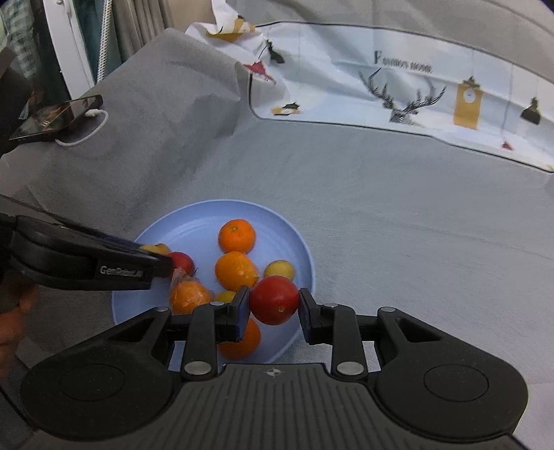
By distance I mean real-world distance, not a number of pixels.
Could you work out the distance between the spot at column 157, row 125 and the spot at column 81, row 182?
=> 12.2 cm.
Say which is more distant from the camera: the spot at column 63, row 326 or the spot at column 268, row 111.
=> The spot at column 268, row 111.
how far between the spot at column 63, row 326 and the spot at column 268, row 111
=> 50.0 cm.
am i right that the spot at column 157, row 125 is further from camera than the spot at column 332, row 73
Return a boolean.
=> False
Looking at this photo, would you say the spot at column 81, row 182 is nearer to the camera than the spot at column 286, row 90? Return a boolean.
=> True
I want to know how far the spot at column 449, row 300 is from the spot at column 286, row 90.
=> 51.3 cm.
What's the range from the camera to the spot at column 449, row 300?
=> 21.8 cm.
